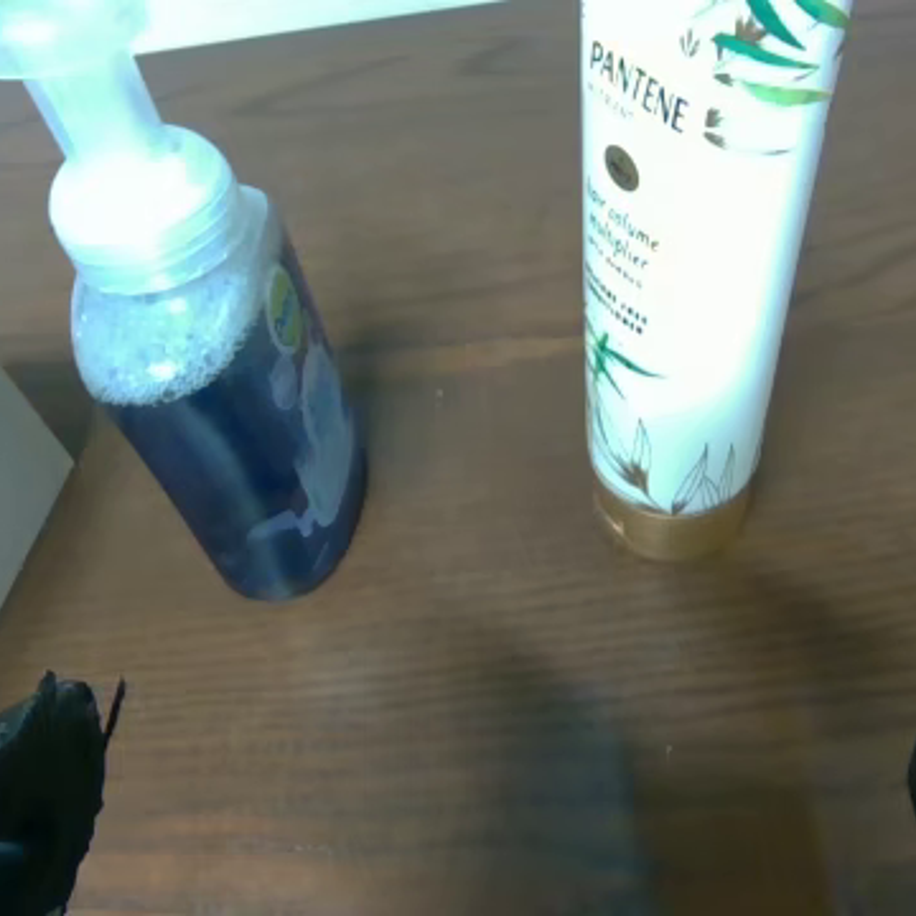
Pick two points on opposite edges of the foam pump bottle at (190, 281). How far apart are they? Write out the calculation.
Actual size ≈ 5.6 cm
Opposite edges: (73, 325), (290, 245)
Size in the image = sqrt((290 - 73)^2 + (325 - 245)^2) = 231 px
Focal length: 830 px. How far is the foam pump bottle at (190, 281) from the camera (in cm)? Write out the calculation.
Depth = focal length * actual size / size in the image = 830 * 5.6 / 231 = 20.1 cm
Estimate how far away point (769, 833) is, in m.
0.198
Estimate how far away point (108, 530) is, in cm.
28.3
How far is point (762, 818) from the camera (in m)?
0.201
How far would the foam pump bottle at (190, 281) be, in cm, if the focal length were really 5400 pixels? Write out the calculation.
Depth = focal length * actual size / size in the image = 5400 * 5.6 / 231 = 130.9 cm
